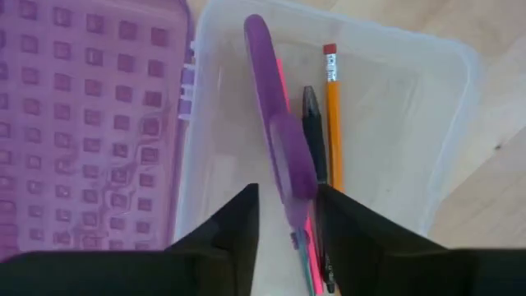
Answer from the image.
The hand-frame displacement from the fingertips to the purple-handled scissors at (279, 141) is 5 mm left, 27 mm up and 7 mm back.
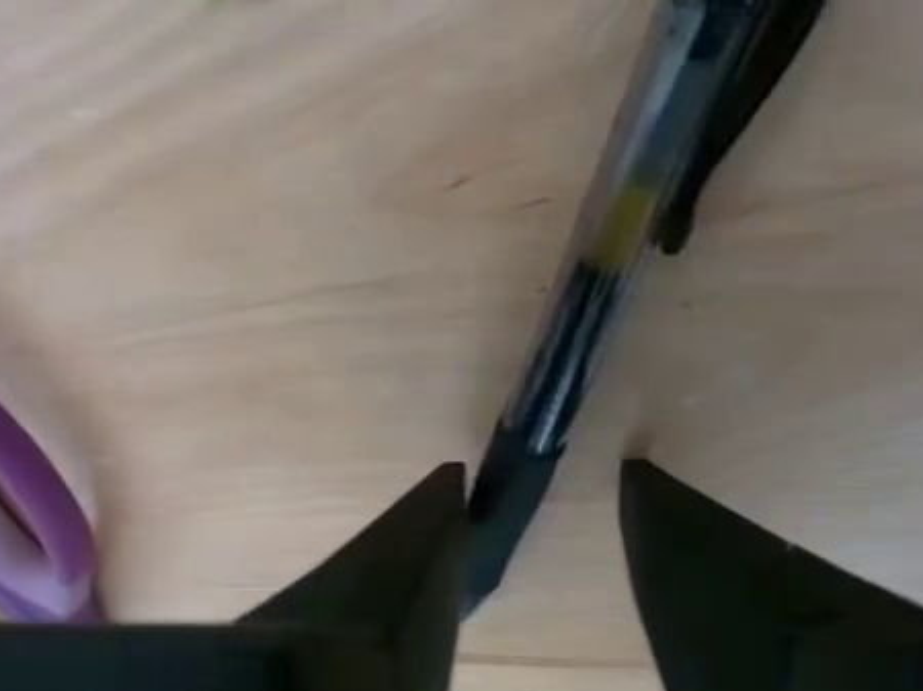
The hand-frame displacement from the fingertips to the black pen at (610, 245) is 5 mm right, 42 mm up and 16 mm back.
